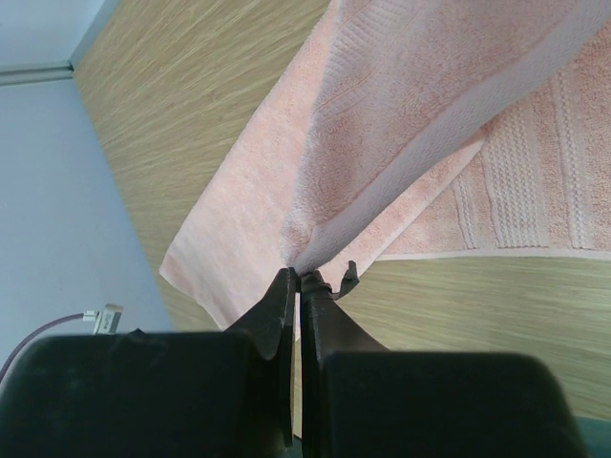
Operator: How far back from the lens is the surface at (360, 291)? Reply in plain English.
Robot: Estimated at 37.0 centimeters.
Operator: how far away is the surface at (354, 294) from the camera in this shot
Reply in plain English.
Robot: Estimated at 37.7 centimeters.
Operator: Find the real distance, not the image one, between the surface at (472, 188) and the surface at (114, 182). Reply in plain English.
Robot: 82.0 centimeters or so.
